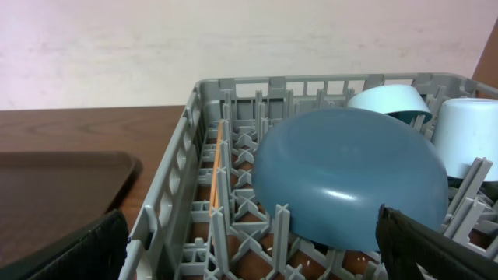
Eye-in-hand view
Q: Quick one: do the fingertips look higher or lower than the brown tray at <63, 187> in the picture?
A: lower
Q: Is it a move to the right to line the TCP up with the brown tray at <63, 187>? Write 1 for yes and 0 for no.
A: 0
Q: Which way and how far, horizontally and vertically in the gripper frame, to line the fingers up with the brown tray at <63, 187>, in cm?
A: left: 26.7 and down: 14.3
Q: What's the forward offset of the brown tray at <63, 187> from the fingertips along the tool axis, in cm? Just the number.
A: 22.7
